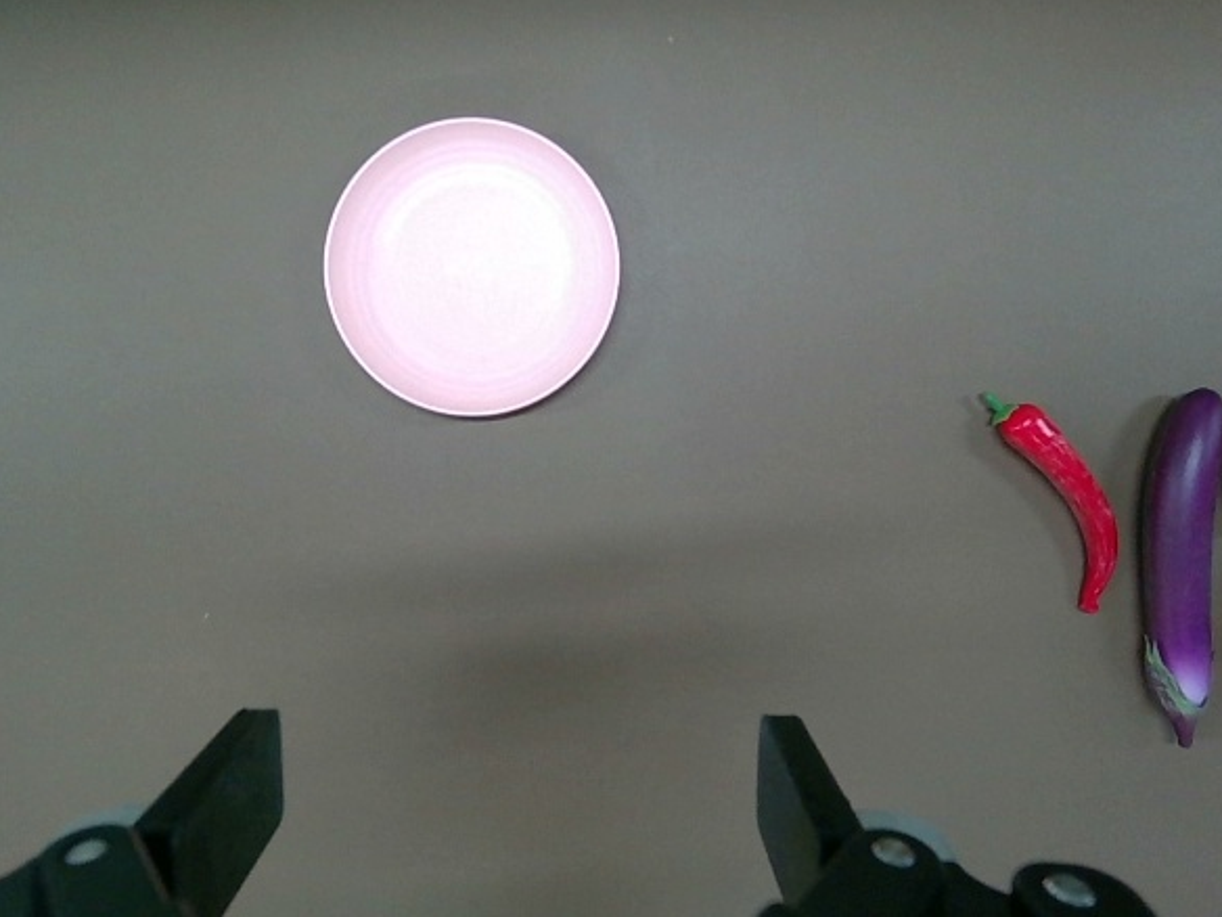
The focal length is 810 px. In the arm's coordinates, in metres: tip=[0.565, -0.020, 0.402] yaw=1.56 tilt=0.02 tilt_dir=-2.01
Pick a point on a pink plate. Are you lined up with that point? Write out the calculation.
Pink plate: at (471, 241)
Where the gripper would land: (568, 464)
Gap right in the image ≈ -0.065 m
Gap up in the image ≈ 0.155 m
Image right, in the arm's axes = (cos(yaw), sin(yaw)) = (cos(1.56), sin(1.56)) = (0.011, 1.000)
Image up, in the arm's axes = (-sin(yaw), cos(yaw)) = (-1.000, 0.011)
Move = gap right × image right + gap up × image up = -0.065 × (0.011, 1.000) + 0.155 × (-1.000, 0.011) = (-0.156, -0.063) m
New position = tip + move = (0.565, -0.020) + (-0.156, -0.063) = (0.409, -0.083) m
Length of the move = √((-0.156)² + (-0.063)²) = 0.168 m
Lined up (within 0.02 m)? 0.168 ≥ 0.02, so no
